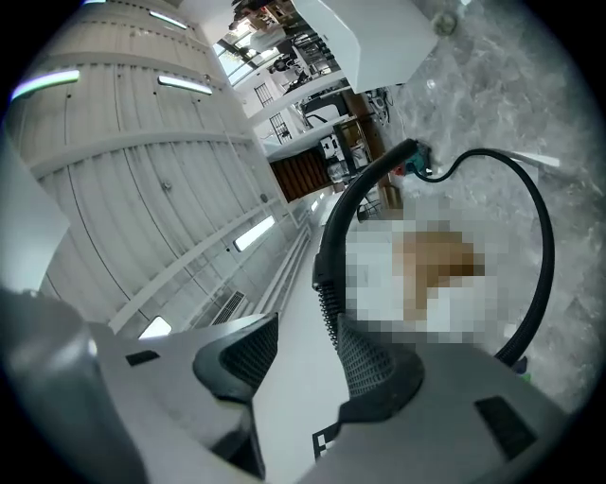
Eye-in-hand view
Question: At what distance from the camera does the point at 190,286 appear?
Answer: 144 cm

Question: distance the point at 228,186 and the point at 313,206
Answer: 409 cm

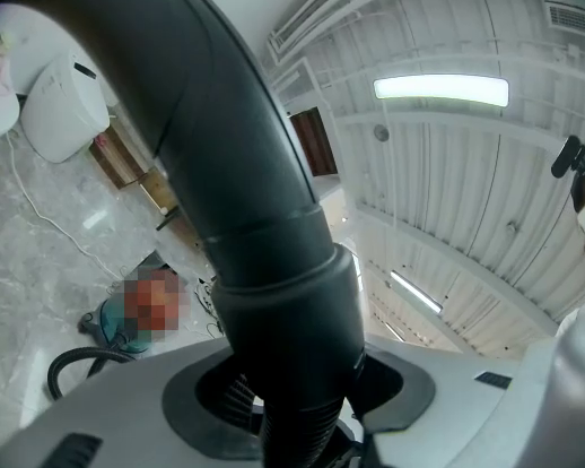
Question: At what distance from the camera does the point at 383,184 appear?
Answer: 249 cm

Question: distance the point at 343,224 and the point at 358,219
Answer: 32 cm

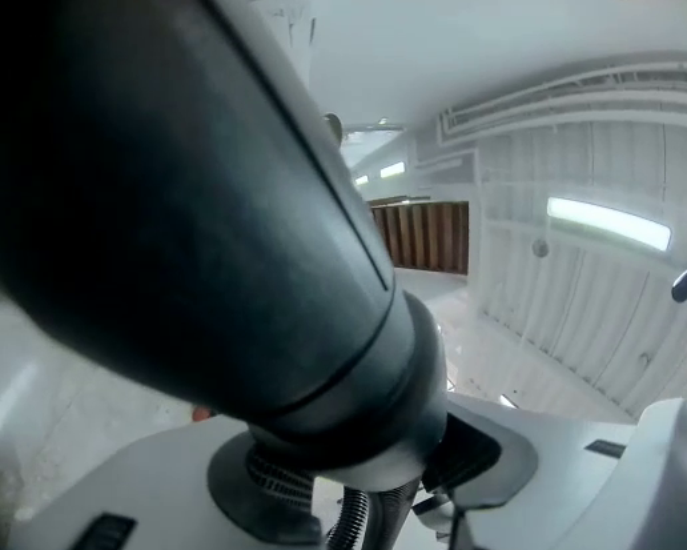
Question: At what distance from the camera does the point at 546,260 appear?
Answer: 170 cm

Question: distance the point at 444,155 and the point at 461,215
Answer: 98 cm

